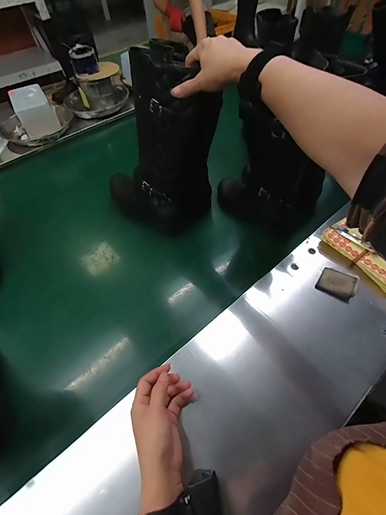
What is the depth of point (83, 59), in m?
0.881
